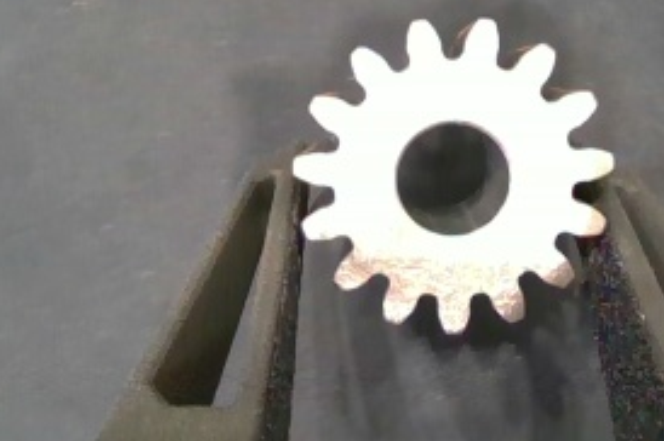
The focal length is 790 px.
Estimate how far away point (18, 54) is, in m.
0.15
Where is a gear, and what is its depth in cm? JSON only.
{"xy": [473, 93], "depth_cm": 11.0}
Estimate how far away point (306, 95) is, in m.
0.15
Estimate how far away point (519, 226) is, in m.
0.11
